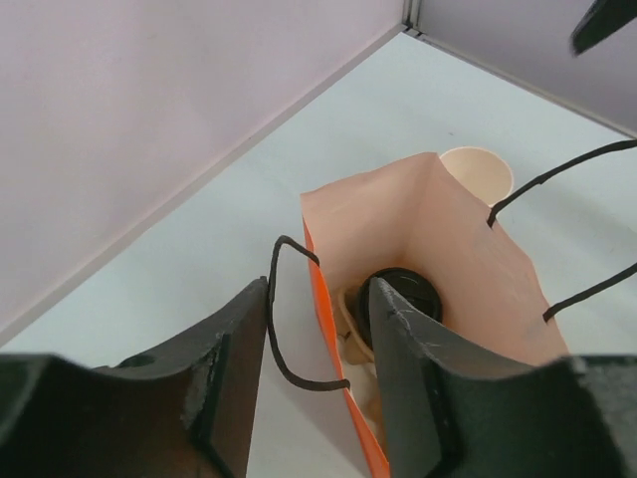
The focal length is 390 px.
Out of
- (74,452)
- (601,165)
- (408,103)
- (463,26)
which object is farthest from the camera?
(463,26)

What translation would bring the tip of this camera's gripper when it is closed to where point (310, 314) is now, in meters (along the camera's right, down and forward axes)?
(-0.014, 0.077, 0.363)

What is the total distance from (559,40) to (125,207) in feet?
2.527

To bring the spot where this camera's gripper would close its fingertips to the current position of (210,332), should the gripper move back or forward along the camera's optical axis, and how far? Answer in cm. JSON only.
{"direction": "back", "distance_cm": 5.6}

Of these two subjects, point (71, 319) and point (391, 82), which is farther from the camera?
point (391, 82)

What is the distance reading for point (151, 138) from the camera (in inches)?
21.29

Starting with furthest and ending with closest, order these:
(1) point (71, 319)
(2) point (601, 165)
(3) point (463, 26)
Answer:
(3) point (463, 26) → (2) point (601, 165) → (1) point (71, 319)

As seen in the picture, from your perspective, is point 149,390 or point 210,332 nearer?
point 149,390

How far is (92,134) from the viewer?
1.554 feet

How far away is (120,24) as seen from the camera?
0.426 meters

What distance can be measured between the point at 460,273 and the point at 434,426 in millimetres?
288

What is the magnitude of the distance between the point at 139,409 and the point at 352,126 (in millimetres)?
665

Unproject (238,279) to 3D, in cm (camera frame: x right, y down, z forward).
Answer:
(-11.7, 5.2, 54.5)

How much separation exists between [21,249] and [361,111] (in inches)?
21.75

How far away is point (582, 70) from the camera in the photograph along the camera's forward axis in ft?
2.205

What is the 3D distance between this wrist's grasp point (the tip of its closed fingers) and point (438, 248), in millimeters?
232

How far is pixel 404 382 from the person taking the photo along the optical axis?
89 mm

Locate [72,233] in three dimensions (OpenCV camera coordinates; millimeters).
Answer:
(-346, -12, 534)

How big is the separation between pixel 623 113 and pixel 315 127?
1.765 ft

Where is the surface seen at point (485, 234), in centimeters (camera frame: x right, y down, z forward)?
(11.7, -0.5, 27.7)

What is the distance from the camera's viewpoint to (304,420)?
1.479 ft

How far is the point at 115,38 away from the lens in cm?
43.0

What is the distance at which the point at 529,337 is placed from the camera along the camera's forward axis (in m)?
0.259

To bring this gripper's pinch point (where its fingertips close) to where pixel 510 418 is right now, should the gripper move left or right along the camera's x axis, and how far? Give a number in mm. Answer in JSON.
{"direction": "right", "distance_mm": 25}

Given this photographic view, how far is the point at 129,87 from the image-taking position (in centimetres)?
47.4

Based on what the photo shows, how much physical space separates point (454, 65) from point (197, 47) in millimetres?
478

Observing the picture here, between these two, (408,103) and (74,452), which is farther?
(408,103)
